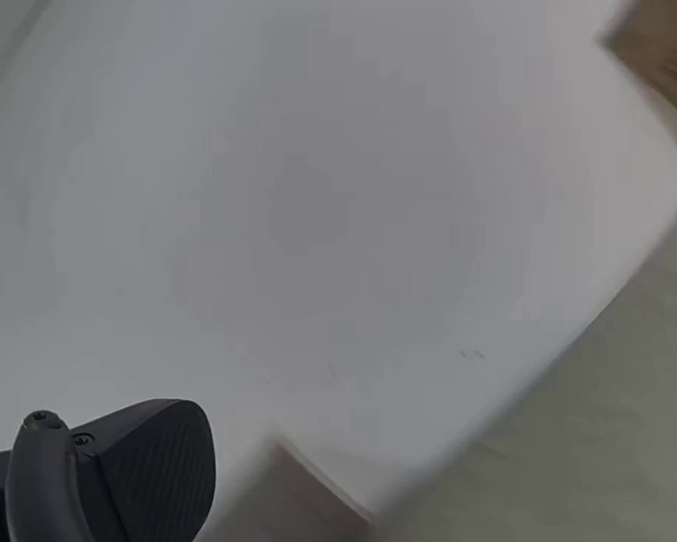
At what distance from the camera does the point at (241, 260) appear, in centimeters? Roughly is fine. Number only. 126
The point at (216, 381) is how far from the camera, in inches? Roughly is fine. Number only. 52
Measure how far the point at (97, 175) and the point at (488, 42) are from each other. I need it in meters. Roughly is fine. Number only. 1.40
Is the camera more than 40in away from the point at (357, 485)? yes
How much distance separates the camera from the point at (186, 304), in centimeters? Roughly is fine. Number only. 134
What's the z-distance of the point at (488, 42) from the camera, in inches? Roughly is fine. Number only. 39
